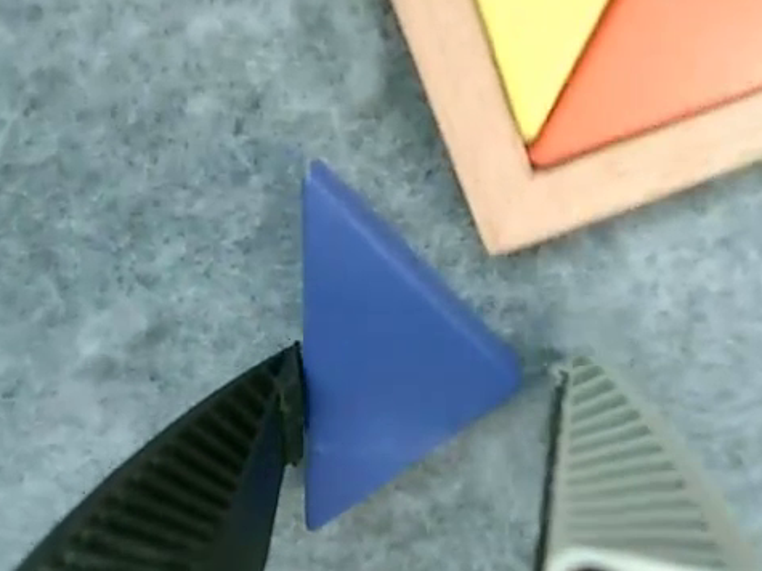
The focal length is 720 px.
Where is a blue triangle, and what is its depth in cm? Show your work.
Position in the image: (382, 344)
Edge pixels: (302, 345), (506, 342)
Size in pixels = √((506 - 302)² + (345 - 342)²) = 204 px
Actual size ≈ 3.3 cm
Distance = focal length · actual size / size in pixels = 720 · 3.3 / 204 = 11.6 cm
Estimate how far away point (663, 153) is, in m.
0.101
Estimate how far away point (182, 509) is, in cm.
9.1
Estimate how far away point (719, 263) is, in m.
0.115
